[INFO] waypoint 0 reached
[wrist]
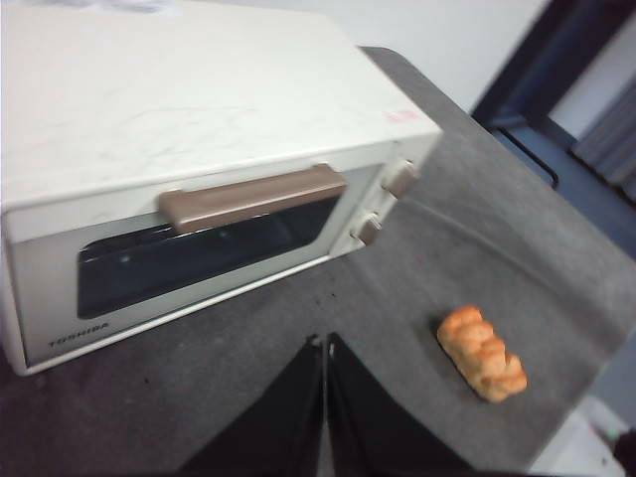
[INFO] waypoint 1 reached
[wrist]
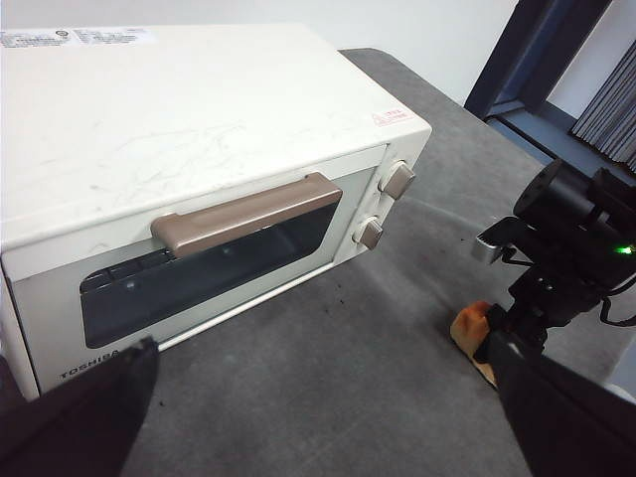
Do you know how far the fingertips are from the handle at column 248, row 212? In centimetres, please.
17.5 cm.
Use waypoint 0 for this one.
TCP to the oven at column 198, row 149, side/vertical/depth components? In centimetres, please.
7.9 cm to the left, then 2.5 cm up, then 17.5 cm forward.
